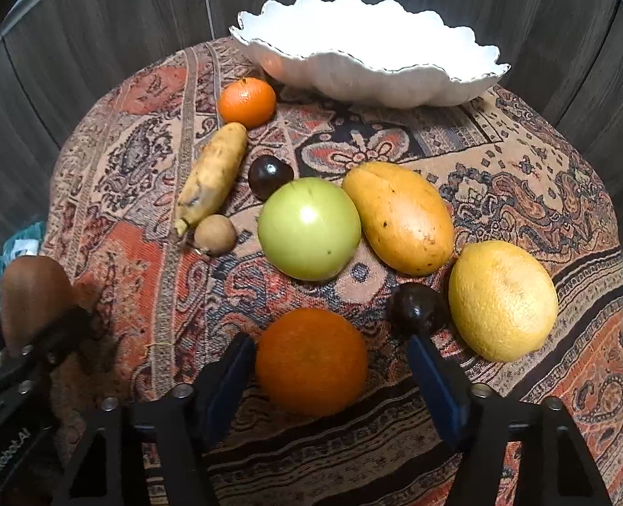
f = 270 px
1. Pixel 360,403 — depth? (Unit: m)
0.112m.
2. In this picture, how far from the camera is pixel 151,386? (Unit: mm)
116mm.
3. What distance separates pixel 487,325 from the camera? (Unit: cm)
9.3cm.
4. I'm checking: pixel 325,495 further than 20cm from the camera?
No.
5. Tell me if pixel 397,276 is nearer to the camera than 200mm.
Yes.
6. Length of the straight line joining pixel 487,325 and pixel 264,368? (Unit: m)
0.092m.
